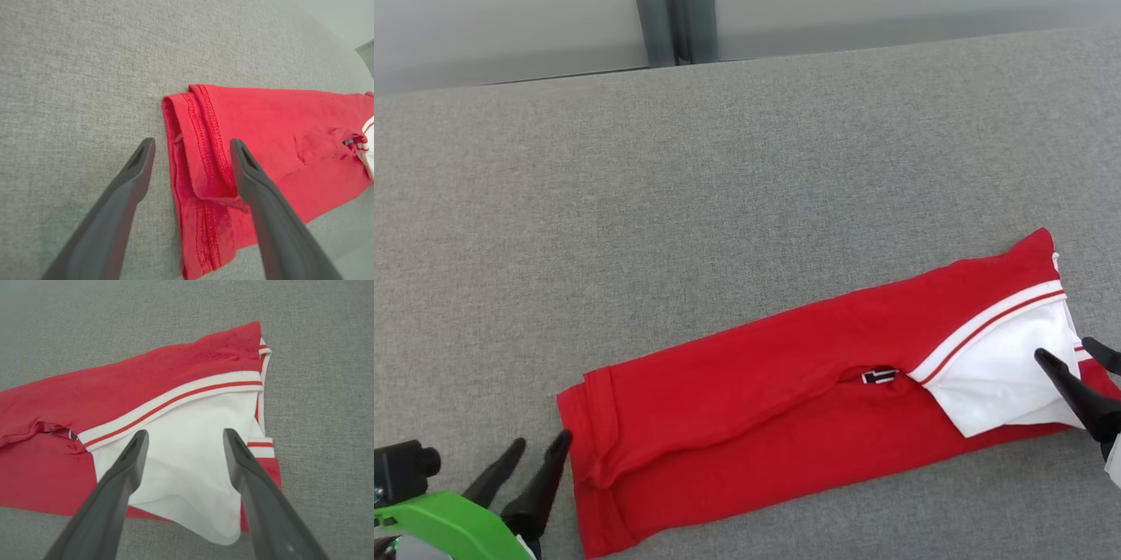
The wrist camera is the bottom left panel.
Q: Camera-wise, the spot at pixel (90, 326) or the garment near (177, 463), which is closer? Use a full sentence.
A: Measured from the camera, the closer of the spot at pixel (90, 326) and the garment near (177, 463) is the garment near (177, 463).
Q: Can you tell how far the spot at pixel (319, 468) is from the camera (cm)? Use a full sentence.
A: The z-distance from the camera to the spot at pixel (319, 468) is 14.0 cm.
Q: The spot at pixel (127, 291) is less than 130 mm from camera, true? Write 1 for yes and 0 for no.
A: 0
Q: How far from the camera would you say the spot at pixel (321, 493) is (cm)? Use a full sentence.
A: From where the picture was taken, the spot at pixel (321, 493) is about 13.5 cm away.
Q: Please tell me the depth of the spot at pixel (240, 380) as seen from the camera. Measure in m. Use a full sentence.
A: Measured from the camera, the spot at pixel (240, 380) is 0.155 m away.
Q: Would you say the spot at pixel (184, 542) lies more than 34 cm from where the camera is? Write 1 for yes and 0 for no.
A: 0
